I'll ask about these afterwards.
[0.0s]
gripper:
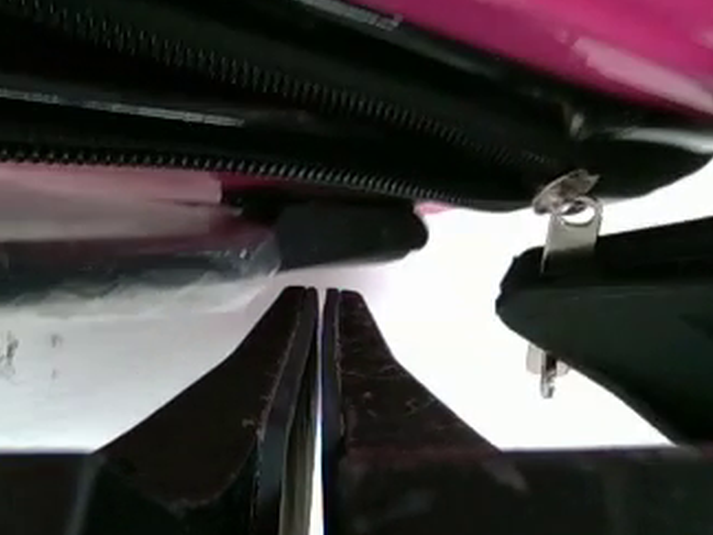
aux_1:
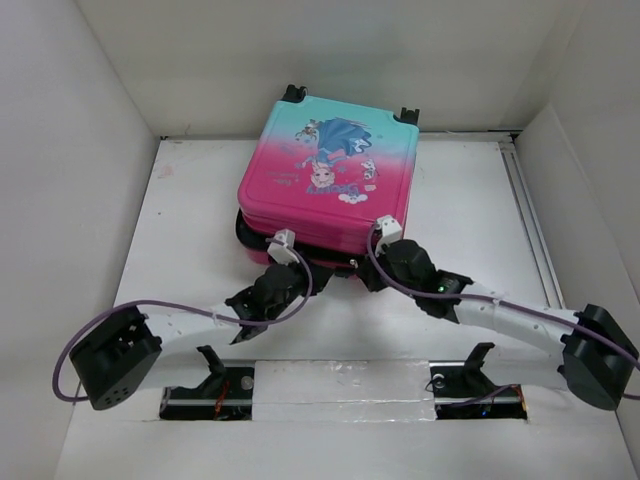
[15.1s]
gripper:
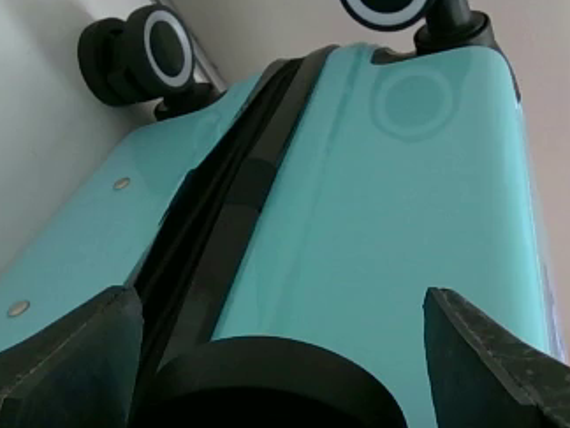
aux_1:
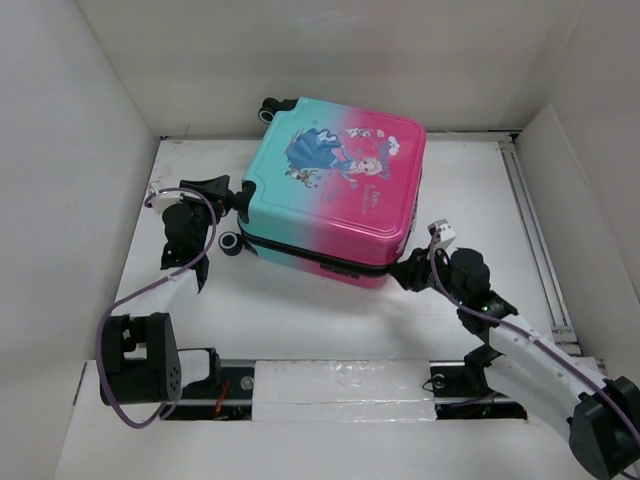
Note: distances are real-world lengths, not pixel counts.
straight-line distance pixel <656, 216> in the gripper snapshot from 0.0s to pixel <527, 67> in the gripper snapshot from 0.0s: 14 inches.
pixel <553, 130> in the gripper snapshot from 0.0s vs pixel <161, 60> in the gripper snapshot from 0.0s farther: Pixel <553, 130> in the gripper snapshot from 0.0s.
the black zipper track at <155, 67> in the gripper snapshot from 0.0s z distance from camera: 4 inches.
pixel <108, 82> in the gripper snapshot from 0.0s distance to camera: 4 inches.
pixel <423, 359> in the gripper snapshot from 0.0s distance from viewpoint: 13 inches.
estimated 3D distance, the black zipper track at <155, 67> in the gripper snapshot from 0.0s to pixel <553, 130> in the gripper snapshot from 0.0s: 3 inches.
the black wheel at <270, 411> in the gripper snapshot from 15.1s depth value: 5 inches.
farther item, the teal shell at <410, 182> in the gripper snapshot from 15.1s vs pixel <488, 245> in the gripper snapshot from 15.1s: The teal shell at <410, 182> in the gripper snapshot from 15.1s.
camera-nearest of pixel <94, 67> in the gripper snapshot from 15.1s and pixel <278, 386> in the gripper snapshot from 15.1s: Pixel <278, 386> in the gripper snapshot from 15.1s.
